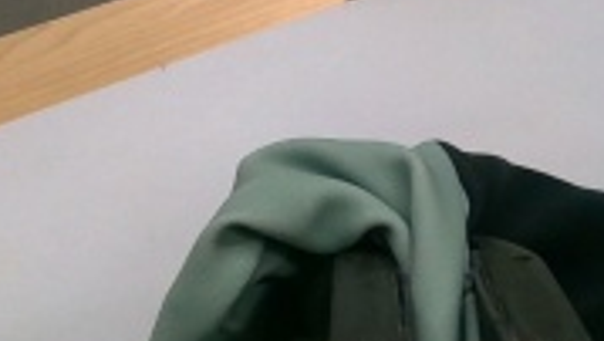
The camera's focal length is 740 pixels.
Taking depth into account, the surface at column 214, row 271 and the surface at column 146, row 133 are 261 mm apart.
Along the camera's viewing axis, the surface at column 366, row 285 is 88 mm out.
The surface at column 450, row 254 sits 91 mm from the camera.
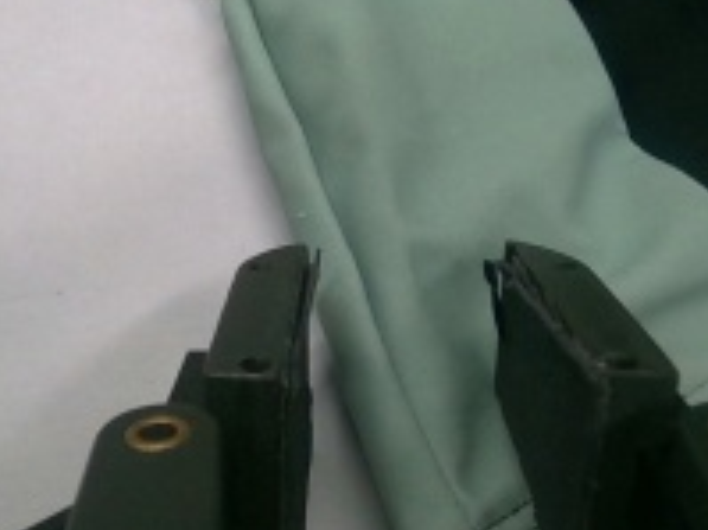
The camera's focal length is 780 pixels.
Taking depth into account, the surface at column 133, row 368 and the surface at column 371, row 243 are 42 mm apart.
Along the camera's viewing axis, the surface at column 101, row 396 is 115 mm out.
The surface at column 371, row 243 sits 107 mm from the camera.
